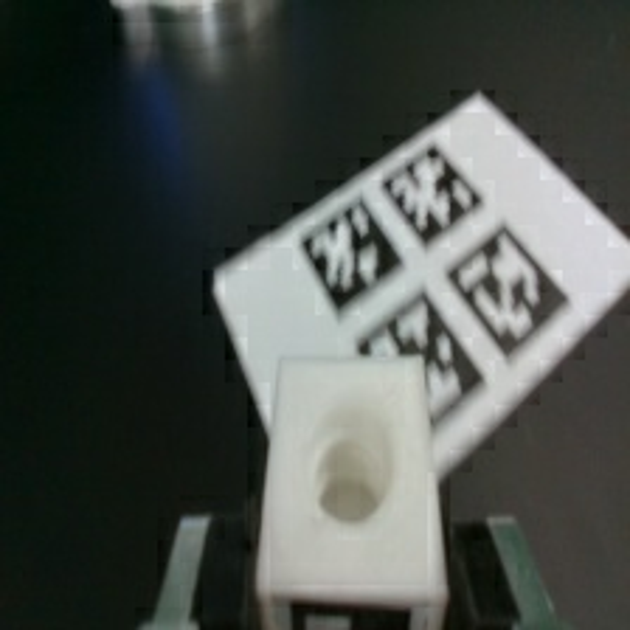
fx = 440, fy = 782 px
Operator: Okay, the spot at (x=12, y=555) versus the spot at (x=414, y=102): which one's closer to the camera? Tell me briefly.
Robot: The spot at (x=12, y=555) is closer to the camera.
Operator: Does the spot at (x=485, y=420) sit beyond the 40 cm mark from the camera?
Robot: No.
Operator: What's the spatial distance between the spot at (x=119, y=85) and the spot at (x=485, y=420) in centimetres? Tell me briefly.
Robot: Around 32.0 cm.
